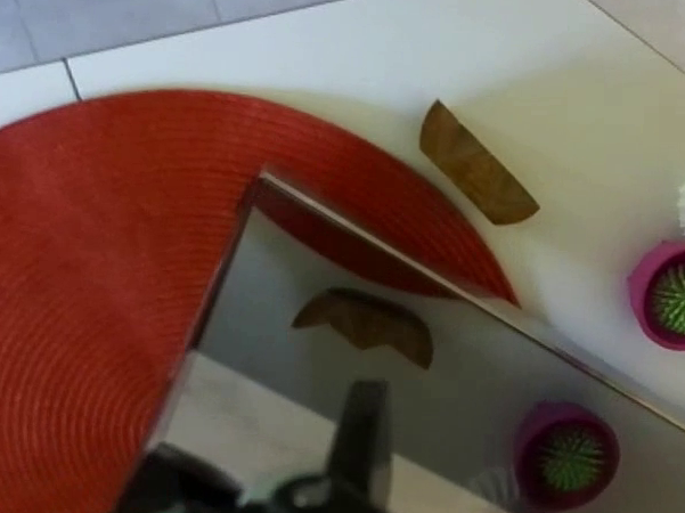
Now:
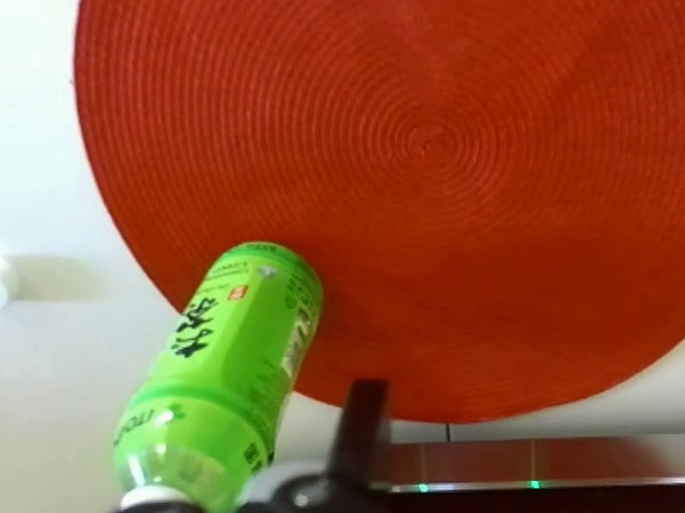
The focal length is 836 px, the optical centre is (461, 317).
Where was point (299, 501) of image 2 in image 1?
on the gripper
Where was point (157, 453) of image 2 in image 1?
out of view
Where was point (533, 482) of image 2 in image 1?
out of view
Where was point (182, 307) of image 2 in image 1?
out of view
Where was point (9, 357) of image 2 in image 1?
out of view
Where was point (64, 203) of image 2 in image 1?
out of view
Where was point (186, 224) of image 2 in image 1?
out of view
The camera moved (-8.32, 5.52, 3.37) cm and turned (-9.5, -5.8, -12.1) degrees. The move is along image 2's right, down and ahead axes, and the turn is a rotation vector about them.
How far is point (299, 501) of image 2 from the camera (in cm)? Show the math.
Same point in image 1: it moves with the camera, so can't triangulate
Estimated depth ~ 11.2 cm
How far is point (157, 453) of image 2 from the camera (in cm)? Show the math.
Same point in image 1: out of view, so can't triangulate
Estimated depth ~ 34.2 cm
